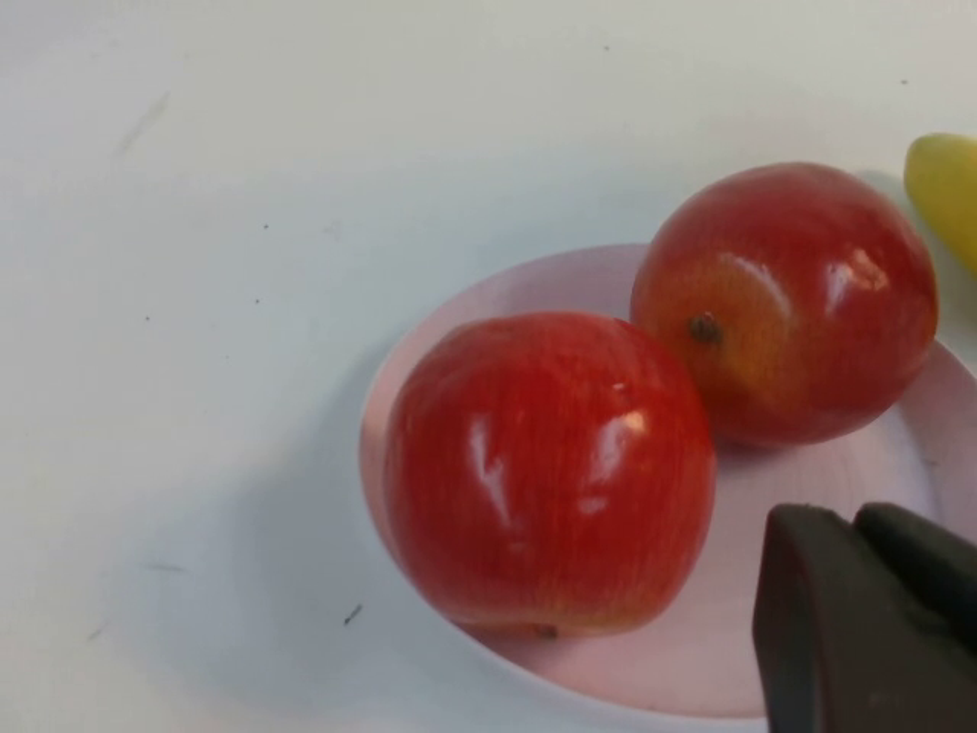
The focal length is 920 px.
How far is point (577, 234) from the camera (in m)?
0.380
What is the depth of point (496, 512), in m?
0.193
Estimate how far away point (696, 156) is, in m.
0.422
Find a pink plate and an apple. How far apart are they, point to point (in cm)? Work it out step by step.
Pink plate: at (683, 665), depth ≈ 23.7 cm
Apple: at (551, 457), depth ≈ 19.1 cm
Difference across the image ≈ 6.7 cm
Depth difference = 23.7 - 19.1 = 4.6 cm
Total distance = sqrt(difference across the image^2 + depth difference^2) = sqrt(6.7^2 + 4.6^2) = 8.1 cm
